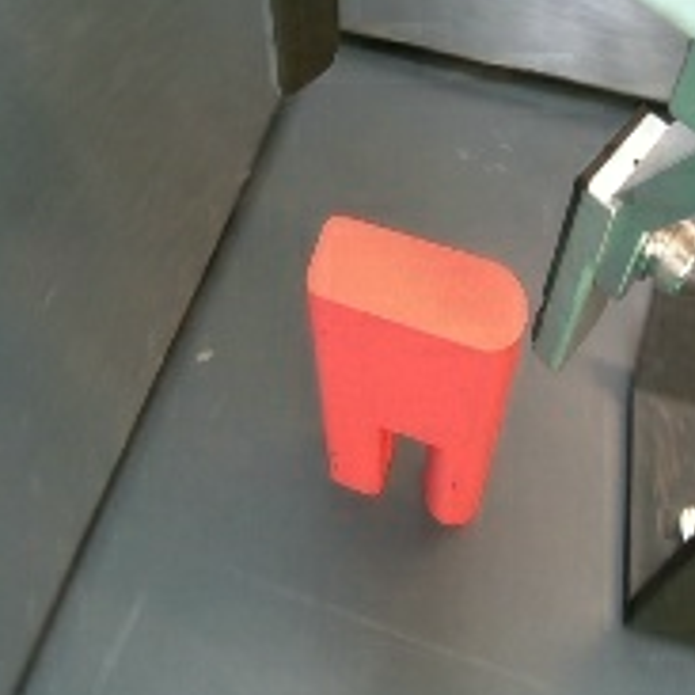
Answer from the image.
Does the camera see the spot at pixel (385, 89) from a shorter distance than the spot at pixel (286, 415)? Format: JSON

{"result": false}

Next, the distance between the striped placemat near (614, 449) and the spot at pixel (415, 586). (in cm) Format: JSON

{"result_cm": null}

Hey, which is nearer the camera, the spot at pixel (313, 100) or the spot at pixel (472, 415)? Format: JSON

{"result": "spot at pixel (472, 415)"}

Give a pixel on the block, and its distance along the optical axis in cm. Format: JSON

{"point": [412, 362], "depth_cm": 18}

